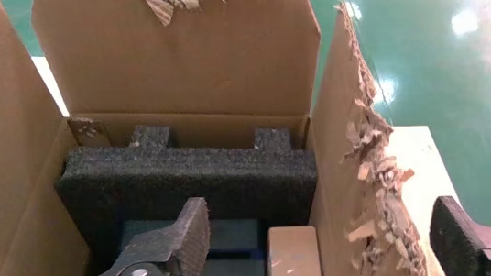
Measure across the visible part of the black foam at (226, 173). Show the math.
Physical span ≈ 26.6 cm
Opposite edges: (68, 209), (313, 155)
Span in pixels = √((313 − 68)² + (209 − 155)²) = 251 px
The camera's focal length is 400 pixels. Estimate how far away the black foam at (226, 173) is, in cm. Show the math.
Depth = focal length × physical span / span in pixels = 400 × 26.6 / 251 = 42.4 cm
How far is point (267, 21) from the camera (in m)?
0.372
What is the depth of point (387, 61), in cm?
170.2
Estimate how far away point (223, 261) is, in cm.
42.7
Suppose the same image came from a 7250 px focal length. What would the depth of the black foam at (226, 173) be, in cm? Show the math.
Depth = focal length × physical span / span in pixels = 7250 × 26.6 / 251 = 768.3 cm
